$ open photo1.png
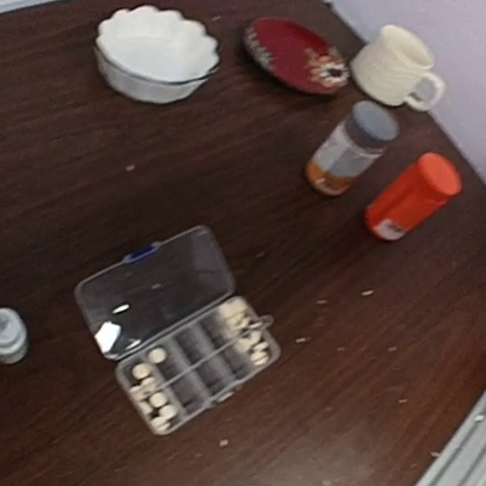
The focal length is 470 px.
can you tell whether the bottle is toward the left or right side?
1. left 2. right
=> 2
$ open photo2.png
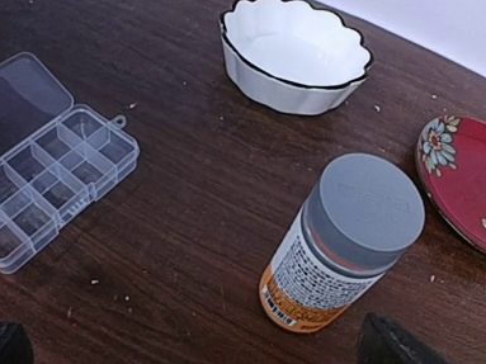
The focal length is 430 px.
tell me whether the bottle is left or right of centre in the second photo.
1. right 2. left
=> 1
